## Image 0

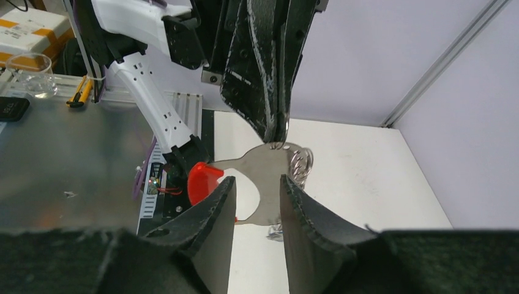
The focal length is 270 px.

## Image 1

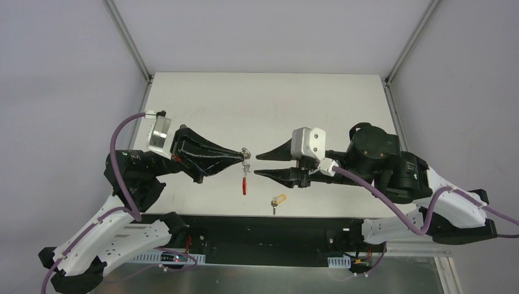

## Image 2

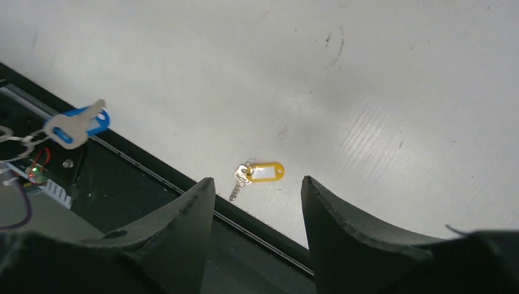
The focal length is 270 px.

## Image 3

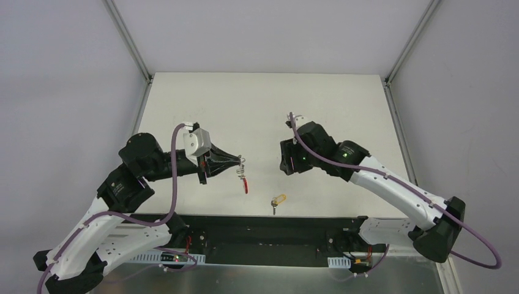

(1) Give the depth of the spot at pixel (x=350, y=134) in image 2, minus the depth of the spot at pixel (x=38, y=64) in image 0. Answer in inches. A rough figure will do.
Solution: -28
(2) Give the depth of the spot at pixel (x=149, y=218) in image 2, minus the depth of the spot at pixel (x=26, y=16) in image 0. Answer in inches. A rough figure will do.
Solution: -38
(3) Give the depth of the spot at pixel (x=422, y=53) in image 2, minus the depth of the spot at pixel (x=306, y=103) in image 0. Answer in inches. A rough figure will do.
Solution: -25
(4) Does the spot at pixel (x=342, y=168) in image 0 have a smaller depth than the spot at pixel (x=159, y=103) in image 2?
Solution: No
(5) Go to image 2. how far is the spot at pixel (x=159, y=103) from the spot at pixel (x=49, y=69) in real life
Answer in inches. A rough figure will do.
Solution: 7
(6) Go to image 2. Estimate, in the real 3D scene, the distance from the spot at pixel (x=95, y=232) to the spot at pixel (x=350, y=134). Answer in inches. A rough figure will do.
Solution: 16
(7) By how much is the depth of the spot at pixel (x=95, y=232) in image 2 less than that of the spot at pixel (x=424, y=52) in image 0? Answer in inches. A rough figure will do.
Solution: 15
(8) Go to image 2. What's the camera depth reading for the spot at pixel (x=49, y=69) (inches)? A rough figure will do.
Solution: 15
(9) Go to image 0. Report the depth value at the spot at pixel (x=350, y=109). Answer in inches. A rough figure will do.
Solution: 38
